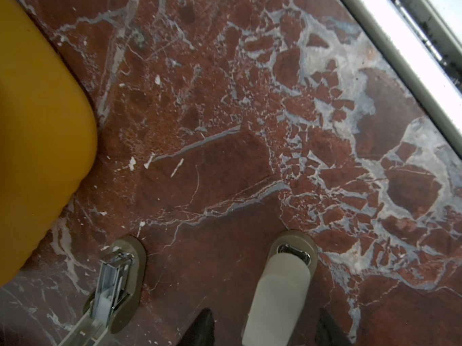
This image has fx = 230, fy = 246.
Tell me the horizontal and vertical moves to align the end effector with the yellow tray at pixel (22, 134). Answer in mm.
113 left, then 62 up
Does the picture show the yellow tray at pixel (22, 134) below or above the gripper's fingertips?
above
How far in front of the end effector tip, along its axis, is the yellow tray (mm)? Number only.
47
